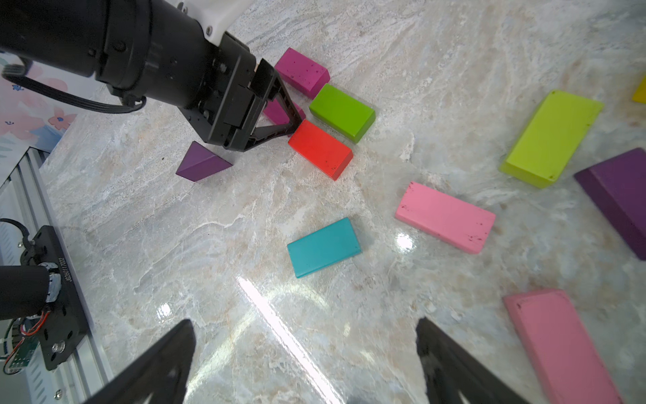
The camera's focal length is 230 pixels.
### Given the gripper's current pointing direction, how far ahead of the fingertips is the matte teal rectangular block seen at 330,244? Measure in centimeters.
9.5 cm

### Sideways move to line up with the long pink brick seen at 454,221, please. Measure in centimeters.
10.6 cm right

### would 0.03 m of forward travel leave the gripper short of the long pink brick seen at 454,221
yes

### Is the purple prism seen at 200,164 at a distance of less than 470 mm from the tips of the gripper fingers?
yes

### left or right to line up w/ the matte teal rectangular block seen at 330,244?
right

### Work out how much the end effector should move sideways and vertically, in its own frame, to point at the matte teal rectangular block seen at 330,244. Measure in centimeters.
1.7 cm right; 2.9 cm down

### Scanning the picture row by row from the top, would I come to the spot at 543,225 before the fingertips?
yes

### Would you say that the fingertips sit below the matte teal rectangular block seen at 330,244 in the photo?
yes

